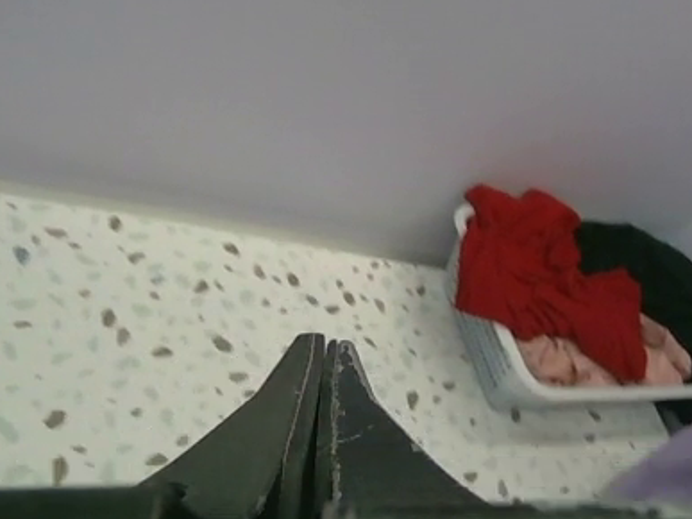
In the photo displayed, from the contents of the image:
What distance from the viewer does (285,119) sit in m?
0.734

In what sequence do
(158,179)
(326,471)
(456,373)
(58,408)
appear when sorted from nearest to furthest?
(326,471) → (58,408) → (158,179) → (456,373)

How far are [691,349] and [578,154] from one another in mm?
293

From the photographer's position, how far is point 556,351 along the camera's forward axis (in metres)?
0.812

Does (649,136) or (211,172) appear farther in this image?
(649,136)

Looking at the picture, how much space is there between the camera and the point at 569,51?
72.4 centimetres

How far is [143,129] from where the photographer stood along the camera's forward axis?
716 millimetres

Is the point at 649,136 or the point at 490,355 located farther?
the point at 649,136

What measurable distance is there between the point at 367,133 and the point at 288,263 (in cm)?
17.6

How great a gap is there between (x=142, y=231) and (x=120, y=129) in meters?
0.110

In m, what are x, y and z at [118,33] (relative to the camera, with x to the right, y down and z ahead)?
(-0.205, -0.204, 0.625)

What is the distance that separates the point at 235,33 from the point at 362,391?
59.1 centimetres

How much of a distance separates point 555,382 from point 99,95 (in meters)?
0.586

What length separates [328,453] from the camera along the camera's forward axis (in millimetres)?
86

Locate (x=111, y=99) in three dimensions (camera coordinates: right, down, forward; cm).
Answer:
(-22.9, -15.6, 67.9)

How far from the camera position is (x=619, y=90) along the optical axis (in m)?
0.780

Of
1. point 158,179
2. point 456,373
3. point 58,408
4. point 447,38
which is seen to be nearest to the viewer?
point 58,408

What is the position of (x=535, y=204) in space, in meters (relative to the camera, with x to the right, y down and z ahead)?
(0.240, -0.069, 0.874)

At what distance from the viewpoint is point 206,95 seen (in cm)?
69.3

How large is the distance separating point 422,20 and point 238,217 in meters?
0.312

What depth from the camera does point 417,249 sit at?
3.071 ft

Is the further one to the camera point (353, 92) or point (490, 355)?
point (490, 355)

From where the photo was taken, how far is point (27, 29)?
0.608m
